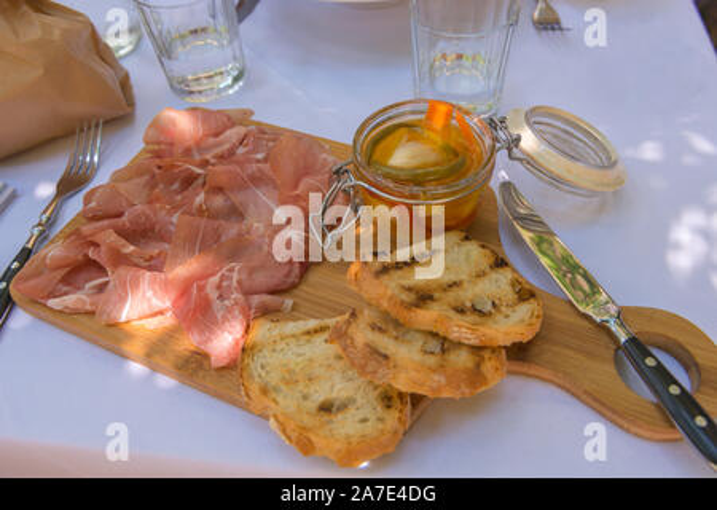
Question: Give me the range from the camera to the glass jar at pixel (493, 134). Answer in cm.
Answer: 51.5 centimetres

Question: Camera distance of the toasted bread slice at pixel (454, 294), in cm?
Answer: 47.7 centimetres

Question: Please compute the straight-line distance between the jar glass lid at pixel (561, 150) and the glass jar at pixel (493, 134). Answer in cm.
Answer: 6.8 centimetres

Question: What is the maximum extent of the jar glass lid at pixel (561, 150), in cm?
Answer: 9.1 centimetres

